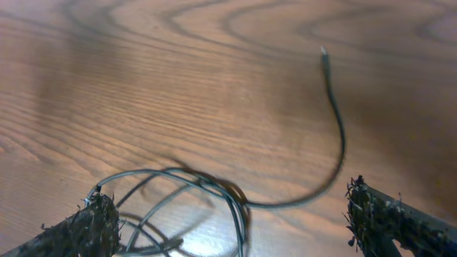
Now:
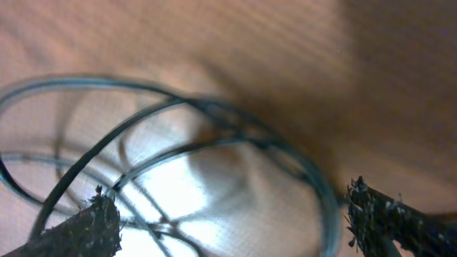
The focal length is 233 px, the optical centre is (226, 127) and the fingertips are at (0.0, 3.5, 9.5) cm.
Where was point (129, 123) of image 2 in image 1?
[136, 187]
